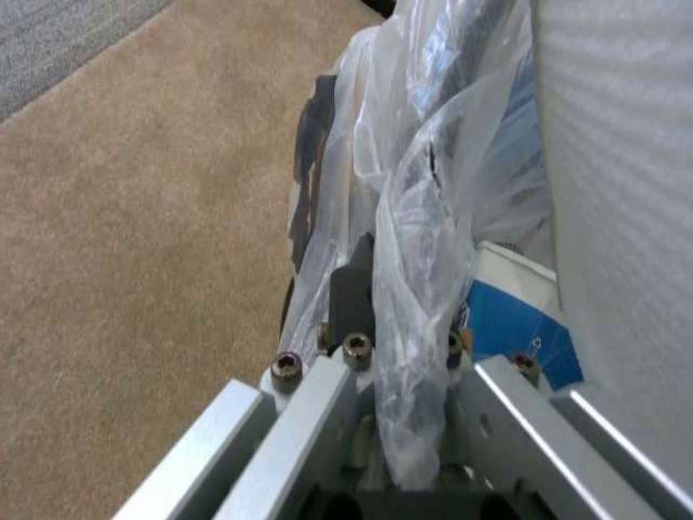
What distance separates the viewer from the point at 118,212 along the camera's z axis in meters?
0.461

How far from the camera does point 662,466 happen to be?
62 millimetres

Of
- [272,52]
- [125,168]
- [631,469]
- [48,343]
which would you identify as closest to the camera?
[631,469]

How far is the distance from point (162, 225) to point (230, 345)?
16.0cm

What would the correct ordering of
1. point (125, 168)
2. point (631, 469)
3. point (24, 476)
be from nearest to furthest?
point (631, 469), point (24, 476), point (125, 168)

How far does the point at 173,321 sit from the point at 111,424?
102mm

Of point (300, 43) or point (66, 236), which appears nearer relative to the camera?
point (66, 236)

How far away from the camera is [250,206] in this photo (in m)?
0.540

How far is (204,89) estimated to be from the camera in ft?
2.029

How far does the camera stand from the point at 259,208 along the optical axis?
1.792ft

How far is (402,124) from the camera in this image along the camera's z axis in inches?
5.30

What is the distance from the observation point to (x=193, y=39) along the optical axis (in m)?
0.668

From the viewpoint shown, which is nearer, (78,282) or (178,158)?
(78,282)

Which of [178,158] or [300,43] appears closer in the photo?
[178,158]

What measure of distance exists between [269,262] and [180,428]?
0.659 feet

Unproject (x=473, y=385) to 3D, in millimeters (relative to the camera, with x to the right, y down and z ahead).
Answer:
(32, 24, 89)

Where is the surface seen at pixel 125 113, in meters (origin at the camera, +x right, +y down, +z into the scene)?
(-0.339, -0.168, 0.537)

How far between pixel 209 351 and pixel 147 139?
0.277 metres

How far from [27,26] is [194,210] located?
362 millimetres

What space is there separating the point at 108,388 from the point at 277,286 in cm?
21.4

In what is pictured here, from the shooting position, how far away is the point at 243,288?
476 millimetres

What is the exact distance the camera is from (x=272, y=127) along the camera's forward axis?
63.8 centimetres

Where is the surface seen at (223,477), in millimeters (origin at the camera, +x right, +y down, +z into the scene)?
(-24, 32, 69)
